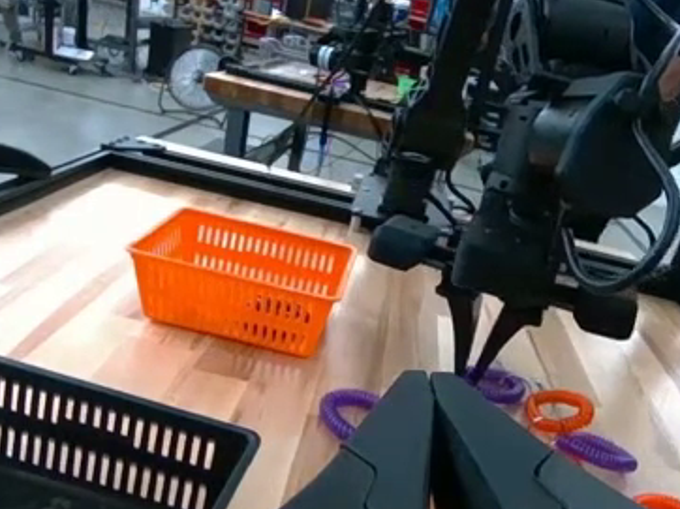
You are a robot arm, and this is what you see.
Would a ruler show the orange basket at [241, 280] as wider than 0.3 metres? Reply YES or NO.
Answer:
NO
Tell me the distance from the viewpoint to the orange basket at [241, 280]. I need it in m.
Answer:
0.417 metres
